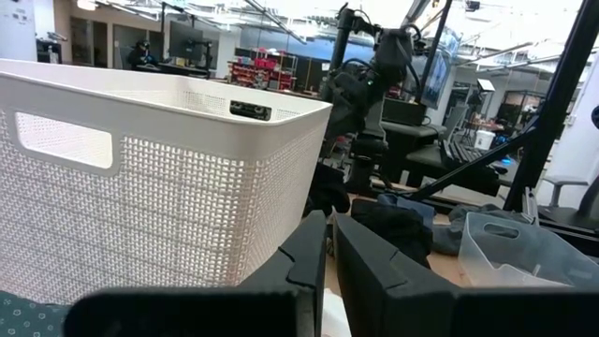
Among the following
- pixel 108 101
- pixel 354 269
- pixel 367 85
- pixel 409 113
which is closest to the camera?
pixel 354 269

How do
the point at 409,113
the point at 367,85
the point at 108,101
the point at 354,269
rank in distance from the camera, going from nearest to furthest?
the point at 354,269 → the point at 108,101 → the point at 367,85 → the point at 409,113

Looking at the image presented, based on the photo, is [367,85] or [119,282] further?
[367,85]

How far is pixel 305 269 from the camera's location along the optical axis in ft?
0.214

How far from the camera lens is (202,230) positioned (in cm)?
20.8

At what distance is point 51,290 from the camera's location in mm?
249

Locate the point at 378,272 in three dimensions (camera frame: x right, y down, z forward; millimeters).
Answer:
(16, 22, 64)

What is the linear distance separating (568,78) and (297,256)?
0.780 meters

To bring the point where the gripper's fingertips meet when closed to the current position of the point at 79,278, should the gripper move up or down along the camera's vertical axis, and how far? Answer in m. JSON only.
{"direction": "down", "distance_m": 0.067}

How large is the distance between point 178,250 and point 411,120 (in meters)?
1.046

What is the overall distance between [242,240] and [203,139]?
2.92 inches

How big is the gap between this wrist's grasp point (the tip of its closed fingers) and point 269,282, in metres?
0.053

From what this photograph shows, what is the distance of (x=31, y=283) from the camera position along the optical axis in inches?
9.87

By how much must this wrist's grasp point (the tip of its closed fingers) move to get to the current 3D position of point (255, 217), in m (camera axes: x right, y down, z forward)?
(-0.043, 0.014, 0.105)

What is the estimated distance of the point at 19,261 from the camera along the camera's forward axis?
24.7 centimetres

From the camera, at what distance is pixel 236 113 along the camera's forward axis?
1.695 feet

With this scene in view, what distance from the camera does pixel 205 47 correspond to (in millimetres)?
3361

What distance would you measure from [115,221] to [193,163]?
3.21 inches

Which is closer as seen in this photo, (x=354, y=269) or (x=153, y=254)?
(x=354, y=269)

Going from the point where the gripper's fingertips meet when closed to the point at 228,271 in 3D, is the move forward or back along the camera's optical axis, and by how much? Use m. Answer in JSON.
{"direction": "forward", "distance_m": 0.107}

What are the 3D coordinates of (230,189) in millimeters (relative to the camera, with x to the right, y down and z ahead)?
(-46, 12, 195)

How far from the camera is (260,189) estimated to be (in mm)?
208

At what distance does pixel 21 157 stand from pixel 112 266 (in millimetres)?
101

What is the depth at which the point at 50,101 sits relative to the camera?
19.7cm

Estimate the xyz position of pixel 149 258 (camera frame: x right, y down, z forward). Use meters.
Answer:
(-0.113, 0.065, 0.223)

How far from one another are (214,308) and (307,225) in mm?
58
